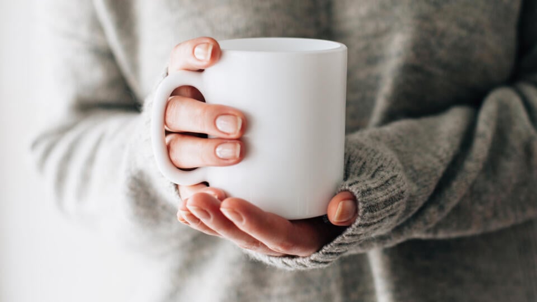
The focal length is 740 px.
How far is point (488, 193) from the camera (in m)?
0.606
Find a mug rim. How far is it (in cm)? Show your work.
Position in the image: (282, 48)
Edge pixels: (219, 43), (345, 46)
Apparent span = √((345 - 219)² + (46 - 43)²) = 126 px
Actual span ≈ 8.4 cm
Distance from the camera = focal length · actual span / apparent span = 740 · 8.4 / 126 = 49.3 cm
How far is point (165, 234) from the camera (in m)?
0.653
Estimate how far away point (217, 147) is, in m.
0.440
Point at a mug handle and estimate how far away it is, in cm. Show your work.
Position in the image: (160, 128)
Edge pixels: (172, 74), (173, 182)
Apparent span = √((173 - 172)² + (182 - 74)²) = 108 px
Actual span ≈ 6.6 cm
Distance from the camera = focal length · actual span / apparent span = 740 · 6.6 / 108 = 45.2 cm
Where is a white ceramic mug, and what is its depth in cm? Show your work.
Position in the image: (273, 122)
Edge pixels: (251, 39), (295, 217)
Apparent span = √((295 - 251)² + (217 - 39)²) = 183 px
Actual span ≈ 11.1 cm
Distance from the camera = focal length · actual span / apparent span = 740 · 11.1 / 183 = 44.9 cm
